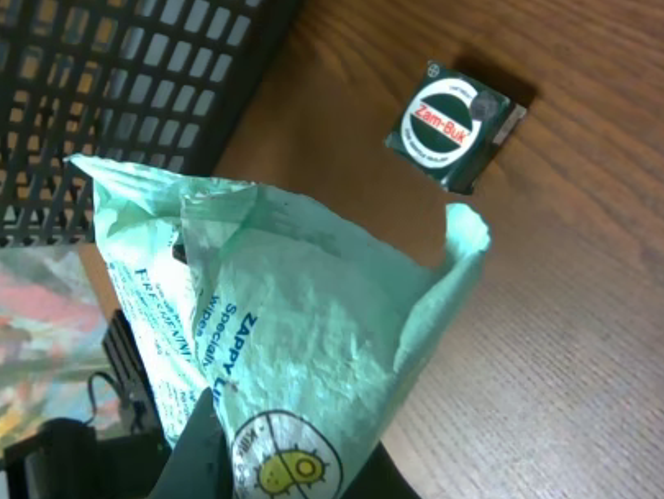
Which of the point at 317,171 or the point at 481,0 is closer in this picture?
the point at 481,0

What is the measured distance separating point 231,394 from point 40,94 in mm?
383

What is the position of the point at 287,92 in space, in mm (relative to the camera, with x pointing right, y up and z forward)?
(-41, 143, 480)

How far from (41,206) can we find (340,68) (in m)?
0.285

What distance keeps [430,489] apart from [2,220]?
15.50 inches

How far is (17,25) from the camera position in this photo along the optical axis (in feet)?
1.055

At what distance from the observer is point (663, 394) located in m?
0.278

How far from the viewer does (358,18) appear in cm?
42.6

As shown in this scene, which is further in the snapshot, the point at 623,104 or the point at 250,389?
the point at 623,104

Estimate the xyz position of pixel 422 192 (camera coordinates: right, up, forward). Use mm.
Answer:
(60, 39, 377)

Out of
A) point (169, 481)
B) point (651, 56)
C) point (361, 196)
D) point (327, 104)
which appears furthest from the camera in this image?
point (327, 104)

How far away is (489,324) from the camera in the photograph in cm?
33.8

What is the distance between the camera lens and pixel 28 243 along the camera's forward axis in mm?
463

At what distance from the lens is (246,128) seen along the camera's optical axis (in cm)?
51.7

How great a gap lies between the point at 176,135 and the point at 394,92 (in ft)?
0.676

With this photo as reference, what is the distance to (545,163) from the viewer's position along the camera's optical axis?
32.2 cm

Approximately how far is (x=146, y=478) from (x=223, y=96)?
0.384 meters

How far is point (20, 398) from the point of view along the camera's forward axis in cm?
115.0

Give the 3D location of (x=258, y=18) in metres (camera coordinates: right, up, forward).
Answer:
(-0.064, 0.200, 0.449)

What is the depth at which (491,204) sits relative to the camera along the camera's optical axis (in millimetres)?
342

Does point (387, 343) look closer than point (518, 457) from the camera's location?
Yes

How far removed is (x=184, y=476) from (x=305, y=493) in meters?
0.016

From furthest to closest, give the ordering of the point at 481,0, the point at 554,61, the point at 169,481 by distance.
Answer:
the point at 481,0
the point at 554,61
the point at 169,481
